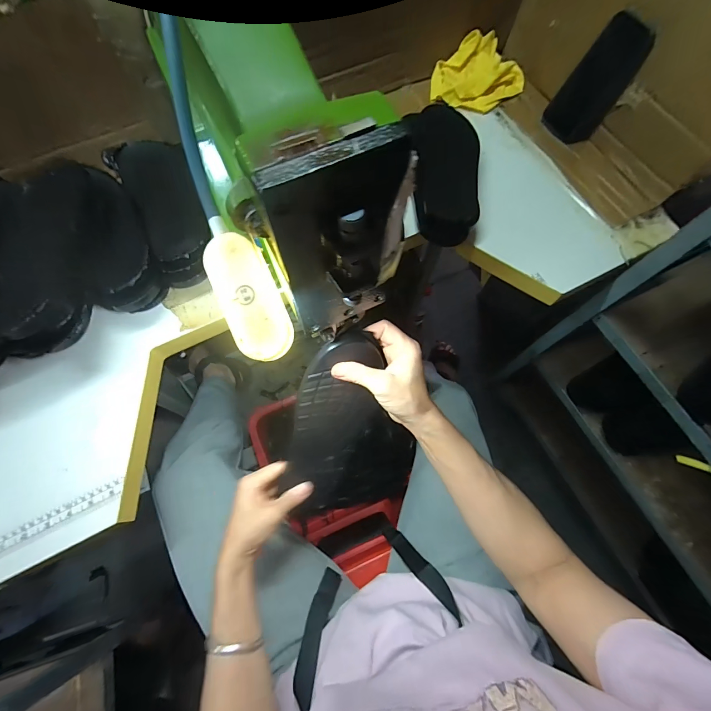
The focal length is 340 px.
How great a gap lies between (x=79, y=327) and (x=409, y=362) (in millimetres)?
410

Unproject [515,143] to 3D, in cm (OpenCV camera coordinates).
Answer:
(30.4, -40.3, 64.3)

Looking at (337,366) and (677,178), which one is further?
(677,178)

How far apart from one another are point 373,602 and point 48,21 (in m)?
0.824

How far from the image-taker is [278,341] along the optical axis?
0.201m

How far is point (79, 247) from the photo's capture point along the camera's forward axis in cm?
42.5

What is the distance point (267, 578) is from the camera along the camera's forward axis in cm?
48.2

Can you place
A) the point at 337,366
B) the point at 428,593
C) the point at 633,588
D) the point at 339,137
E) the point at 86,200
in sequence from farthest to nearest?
the point at 633,588 → the point at 86,200 → the point at 428,593 → the point at 337,366 → the point at 339,137

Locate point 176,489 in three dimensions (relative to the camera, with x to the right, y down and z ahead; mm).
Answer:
(-285, 214, 540)

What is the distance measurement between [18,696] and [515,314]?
1.356 m

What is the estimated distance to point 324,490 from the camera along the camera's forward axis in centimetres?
91.7

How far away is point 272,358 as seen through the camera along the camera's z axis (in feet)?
0.660

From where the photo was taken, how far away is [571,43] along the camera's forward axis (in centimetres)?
61.0

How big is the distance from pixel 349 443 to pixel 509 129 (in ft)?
2.575

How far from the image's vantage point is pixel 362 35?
71.4 centimetres

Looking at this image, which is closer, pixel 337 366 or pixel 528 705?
pixel 528 705

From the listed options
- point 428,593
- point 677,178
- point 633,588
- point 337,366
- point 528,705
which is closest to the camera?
point 528,705

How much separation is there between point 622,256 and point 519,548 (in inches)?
19.04

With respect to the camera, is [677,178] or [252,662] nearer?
[252,662]

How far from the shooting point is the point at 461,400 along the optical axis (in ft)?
2.167

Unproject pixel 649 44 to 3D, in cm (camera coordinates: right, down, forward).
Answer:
(44.4, -47.0, 51.1)

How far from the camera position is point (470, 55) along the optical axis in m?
0.651

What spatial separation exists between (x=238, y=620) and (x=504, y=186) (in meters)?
0.828
